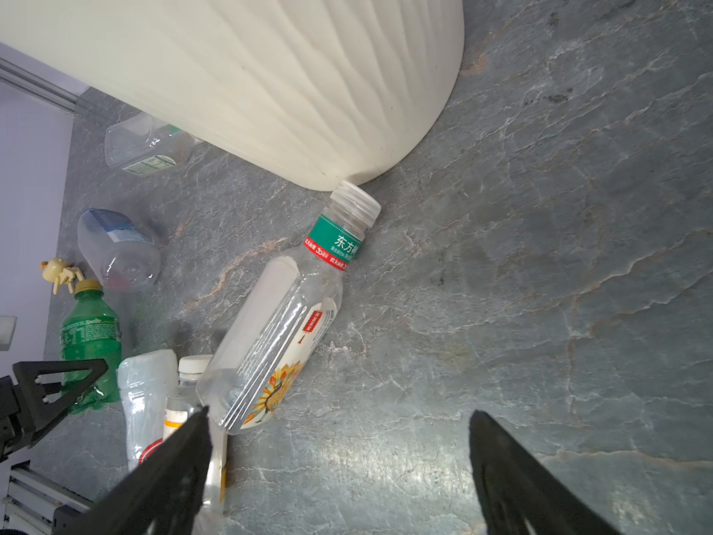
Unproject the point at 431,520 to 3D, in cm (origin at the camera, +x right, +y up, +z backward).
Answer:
(5.1, -16.6, -22.0)

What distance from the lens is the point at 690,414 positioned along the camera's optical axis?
172mm

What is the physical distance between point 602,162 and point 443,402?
0.18m

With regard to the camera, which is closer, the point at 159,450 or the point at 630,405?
the point at 159,450

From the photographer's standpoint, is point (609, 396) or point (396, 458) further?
point (396, 458)

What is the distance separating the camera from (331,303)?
0.24m

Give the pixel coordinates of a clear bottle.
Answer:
[276,333]

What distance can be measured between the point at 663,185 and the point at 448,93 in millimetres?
148

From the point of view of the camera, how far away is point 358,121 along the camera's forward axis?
0.622ft

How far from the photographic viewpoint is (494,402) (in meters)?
0.21

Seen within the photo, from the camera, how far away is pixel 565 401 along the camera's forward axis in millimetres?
195

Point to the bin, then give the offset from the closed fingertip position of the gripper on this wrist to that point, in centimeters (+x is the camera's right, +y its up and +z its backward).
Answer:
[276,69], offset (-3.1, 13.4, -3.9)

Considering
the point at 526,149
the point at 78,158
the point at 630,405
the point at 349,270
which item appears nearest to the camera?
the point at 630,405

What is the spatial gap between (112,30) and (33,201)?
2.449 ft

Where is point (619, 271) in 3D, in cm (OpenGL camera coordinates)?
(15.7, -0.2, -19.0)

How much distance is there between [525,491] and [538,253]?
17.3 cm

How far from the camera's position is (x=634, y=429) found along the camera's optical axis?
0.18 m

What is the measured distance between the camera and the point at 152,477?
0.221 ft

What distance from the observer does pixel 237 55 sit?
0.402 feet
